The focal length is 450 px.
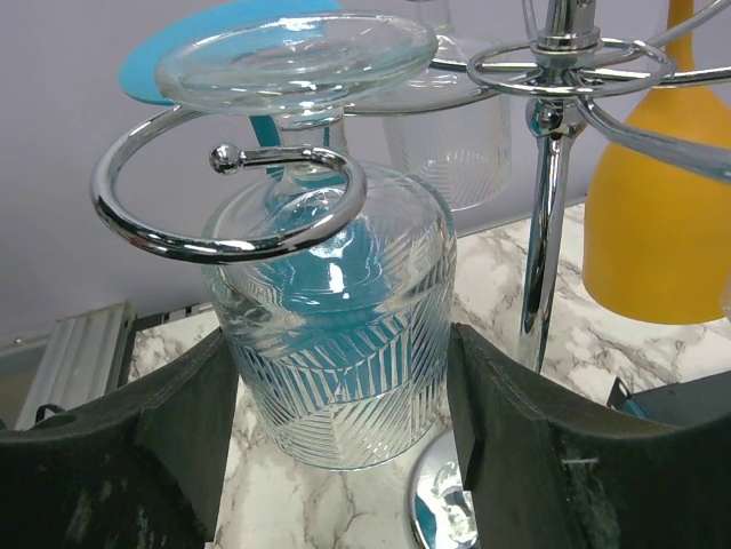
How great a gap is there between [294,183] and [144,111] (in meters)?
0.45

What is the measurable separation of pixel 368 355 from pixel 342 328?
0.036 feet

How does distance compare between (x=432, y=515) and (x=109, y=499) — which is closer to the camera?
(x=109, y=499)

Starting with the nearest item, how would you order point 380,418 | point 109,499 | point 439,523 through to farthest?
point 109,499
point 380,418
point 439,523

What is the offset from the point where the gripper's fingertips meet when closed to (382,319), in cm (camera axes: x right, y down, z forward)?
(0.9, -1.0, -4.8)

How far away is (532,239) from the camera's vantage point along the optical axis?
0.472 ft

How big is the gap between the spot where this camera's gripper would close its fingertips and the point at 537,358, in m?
0.07

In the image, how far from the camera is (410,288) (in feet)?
0.34

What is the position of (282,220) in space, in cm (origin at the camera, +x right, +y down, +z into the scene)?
(-1.9, -1.3, 10.1)

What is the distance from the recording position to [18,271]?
1.751ft

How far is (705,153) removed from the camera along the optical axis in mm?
62

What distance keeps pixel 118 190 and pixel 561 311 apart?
0.51m

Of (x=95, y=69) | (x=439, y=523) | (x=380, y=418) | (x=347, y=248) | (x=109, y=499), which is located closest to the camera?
(x=109, y=499)

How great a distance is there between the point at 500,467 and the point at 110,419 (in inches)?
3.11

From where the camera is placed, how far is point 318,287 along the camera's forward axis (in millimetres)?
96

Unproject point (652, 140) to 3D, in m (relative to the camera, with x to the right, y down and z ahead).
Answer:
(0.048, -0.023, 0.075)

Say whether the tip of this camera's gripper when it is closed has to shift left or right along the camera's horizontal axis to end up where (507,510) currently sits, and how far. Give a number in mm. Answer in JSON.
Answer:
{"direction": "right", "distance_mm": 36}

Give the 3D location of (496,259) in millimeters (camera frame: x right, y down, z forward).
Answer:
(159, -23, 560)

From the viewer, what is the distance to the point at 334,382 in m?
0.11

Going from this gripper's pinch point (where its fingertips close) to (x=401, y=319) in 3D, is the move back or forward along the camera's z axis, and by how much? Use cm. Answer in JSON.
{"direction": "back", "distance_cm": 4.4}

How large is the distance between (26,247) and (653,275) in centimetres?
62.0

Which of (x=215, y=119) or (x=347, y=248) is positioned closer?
(x=347, y=248)

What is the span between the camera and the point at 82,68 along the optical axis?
427 mm

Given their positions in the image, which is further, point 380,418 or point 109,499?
point 380,418

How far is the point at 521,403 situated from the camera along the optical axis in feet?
0.28

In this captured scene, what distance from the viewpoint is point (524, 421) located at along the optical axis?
0.08 metres

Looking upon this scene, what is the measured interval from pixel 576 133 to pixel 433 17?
108 mm
